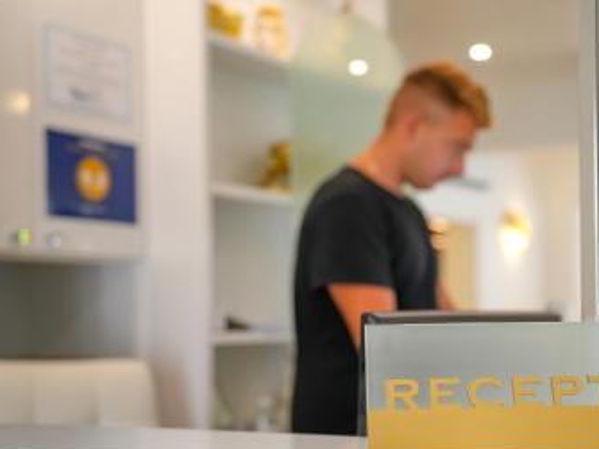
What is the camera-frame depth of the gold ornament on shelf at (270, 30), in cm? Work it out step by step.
Edges: (273, 3), (273, 56)
Actual size across the view ≈ 17.9 cm
Apparent size = 56 − 3 = 53 px
Focal length ≈ 1100 px
Depth = focal length × actual size / apparent size = 1100 × 17.9 / 53 = 371.5 cm
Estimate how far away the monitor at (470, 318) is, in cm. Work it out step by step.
Edges: (356, 432), (561, 313)
Actual size across the view ≈ 28.5 cm
Apparent size = √((561 − 356)² + (432 − 313)²) = 237 px
Depth = focal length × actual size / apparent size = 1100 × 28.5 / 237 = 132.3 cm
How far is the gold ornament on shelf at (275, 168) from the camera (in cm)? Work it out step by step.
Edges: (280, 140), (273, 189)
Actual size across the view ≈ 17.3 cm
Apparent size = √((280 − 273)² + (189 − 140)²) = 49 px
Depth = focal length × actual size / apparent size = 1100 × 17.3 / 49 = 388.4 cm
